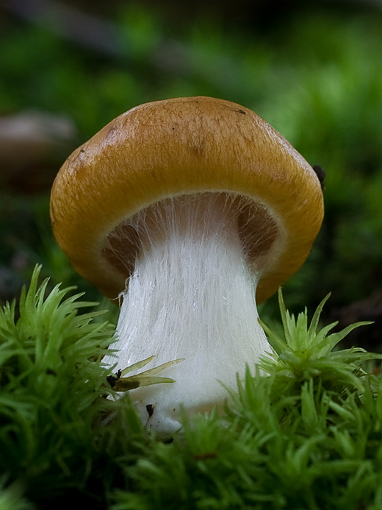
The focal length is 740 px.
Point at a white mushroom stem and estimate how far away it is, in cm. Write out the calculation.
Location: (190, 306)
Opposite edges: (177, 427), (197, 196)
Apparent size = √((197 − 177)² + (427 − 196)²) = 232 px
True size ≈ 4.3 cm
Depth = focal length × true size / apparent size = 740 × 4.3 / 232 = 13.7 cm
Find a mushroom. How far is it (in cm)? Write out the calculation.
Location: (186, 238)
Opposite edges: (177, 427), (189, 97)
Apparent size = √((189 − 177)² + (427 − 97)²) = 330 px
True size ≈ 6.0 cm
Depth = focal length × true size / apparent size = 740 × 6.0 / 330 = 13.5 cm
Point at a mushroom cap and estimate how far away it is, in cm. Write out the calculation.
Location: (183, 169)
Opposite edges: (53, 187), (317, 178)
Apparent size = √((317 − 53)² + (187 − 178)²) = 264 px
True size ≈ 4.7 cm
Depth = focal length × true size / apparent size = 740 × 4.7 / 264 = 13.2 cm
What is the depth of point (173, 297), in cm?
13.7
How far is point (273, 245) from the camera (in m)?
0.149
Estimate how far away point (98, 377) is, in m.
0.122
